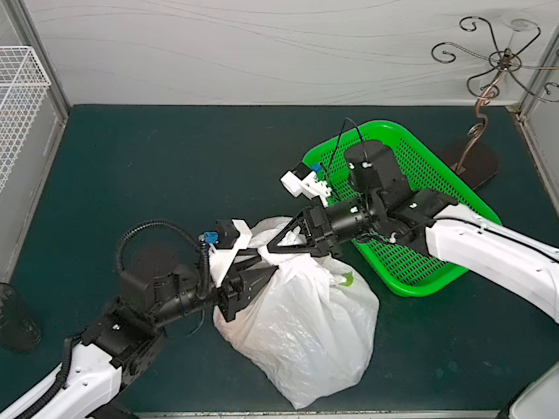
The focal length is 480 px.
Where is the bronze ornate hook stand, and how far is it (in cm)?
(471, 160), 107.2 cm
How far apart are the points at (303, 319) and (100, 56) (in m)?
0.778
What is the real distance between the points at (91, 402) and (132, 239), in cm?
18.4
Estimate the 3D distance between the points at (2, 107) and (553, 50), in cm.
113.0
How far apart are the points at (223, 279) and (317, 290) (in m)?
0.136
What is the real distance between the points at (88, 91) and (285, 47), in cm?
50.8
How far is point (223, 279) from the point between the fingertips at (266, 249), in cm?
9.0
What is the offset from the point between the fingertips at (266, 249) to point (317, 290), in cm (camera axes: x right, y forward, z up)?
7.4, -3.3, -5.1
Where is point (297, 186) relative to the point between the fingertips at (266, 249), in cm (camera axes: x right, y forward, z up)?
4.8, 2.4, 9.3
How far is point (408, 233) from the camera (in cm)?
61.5
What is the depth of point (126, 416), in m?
0.673
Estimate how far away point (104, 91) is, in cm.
122.7
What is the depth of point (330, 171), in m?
0.770
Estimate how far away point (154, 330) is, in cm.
61.3
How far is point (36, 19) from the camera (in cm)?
105.7
